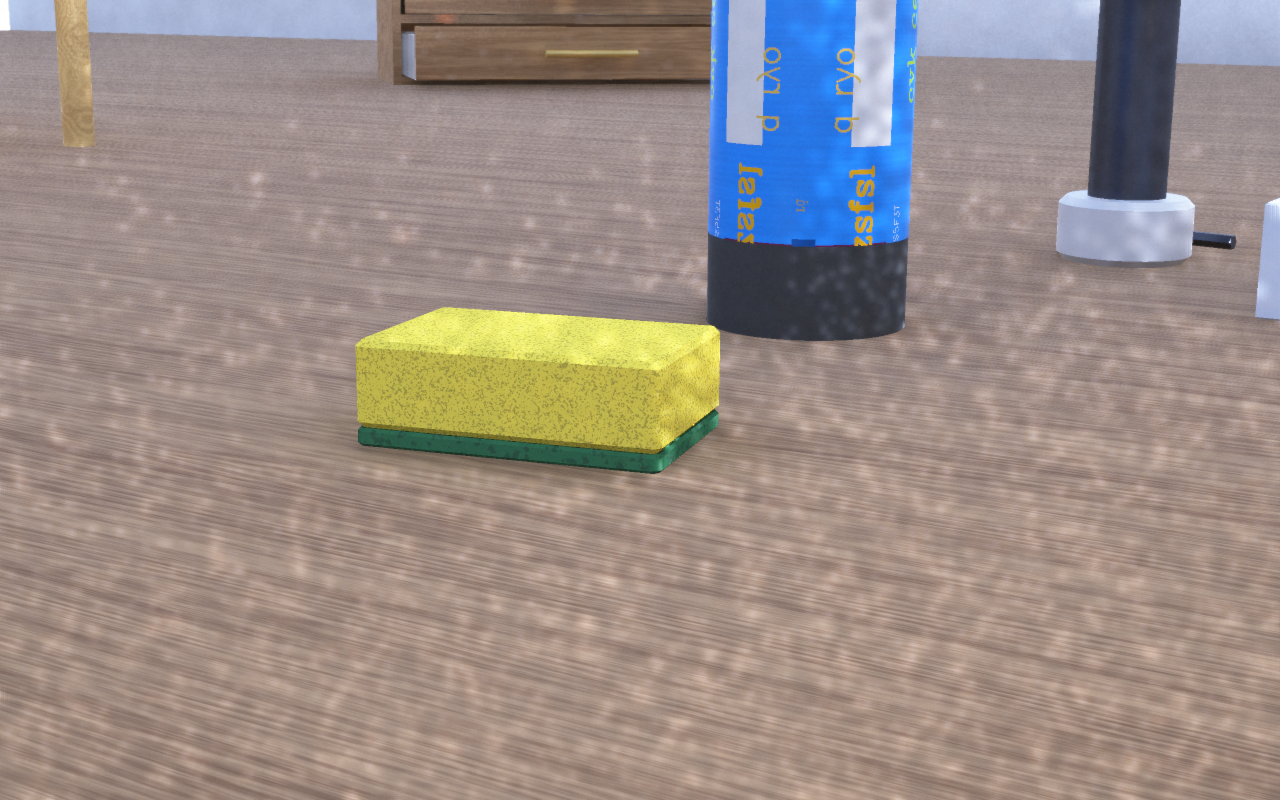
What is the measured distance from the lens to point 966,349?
736 millimetres

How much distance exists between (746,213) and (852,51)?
0.08 m

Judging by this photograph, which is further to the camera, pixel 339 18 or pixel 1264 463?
pixel 339 18

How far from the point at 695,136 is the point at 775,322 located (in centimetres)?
105.8

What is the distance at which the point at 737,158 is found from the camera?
74.9 centimetres

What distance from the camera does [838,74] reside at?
0.73 m

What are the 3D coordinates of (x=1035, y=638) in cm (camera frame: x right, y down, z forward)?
(9.1, 5.5, 40.8)

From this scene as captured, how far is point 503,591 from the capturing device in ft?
1.43

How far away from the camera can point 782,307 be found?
75.0 cm

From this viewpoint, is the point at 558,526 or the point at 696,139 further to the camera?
the point at 696,139

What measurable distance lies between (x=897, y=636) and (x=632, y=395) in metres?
0.15

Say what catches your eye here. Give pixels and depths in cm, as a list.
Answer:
- sponge (540, 388): 54.8 cm

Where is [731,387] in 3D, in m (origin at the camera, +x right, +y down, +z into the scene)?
(0.034, -0.005, 0.662)

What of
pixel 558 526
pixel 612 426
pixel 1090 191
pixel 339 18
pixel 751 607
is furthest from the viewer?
pixel 339 18

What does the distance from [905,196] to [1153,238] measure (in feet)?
0.81

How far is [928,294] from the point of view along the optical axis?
86.9 centimetres

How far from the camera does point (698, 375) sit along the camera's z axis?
22.56 inches

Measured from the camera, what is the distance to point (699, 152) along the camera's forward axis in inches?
63.43
